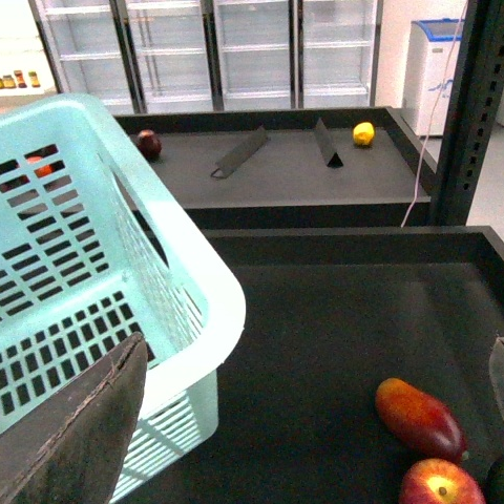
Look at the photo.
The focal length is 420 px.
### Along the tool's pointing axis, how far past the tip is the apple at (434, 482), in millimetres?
163 mm

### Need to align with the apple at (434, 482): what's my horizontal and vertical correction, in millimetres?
right: 137 mm; down: 320 mm

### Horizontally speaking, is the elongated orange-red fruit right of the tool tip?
yes

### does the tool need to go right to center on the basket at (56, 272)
no

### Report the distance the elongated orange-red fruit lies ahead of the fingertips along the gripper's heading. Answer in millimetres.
242 mm

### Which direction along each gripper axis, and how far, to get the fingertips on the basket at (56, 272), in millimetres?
left: 234 mm; down: 149 mm; forward: 271 mm

